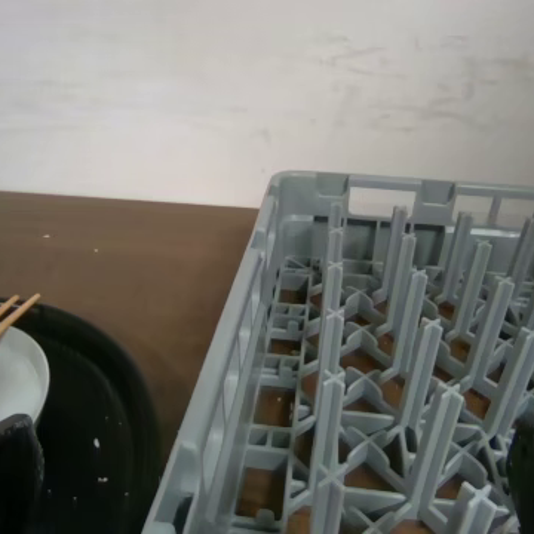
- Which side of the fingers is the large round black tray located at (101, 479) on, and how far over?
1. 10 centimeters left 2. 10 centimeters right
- 1
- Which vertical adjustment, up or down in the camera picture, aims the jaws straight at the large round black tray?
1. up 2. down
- 2
